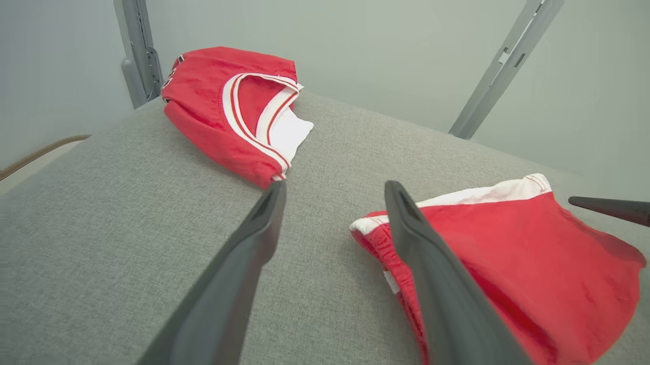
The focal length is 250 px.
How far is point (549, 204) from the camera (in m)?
0.32
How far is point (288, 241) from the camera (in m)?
0.22
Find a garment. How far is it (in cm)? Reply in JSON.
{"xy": [231, 87], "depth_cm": 28.1}
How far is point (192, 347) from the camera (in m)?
0.05
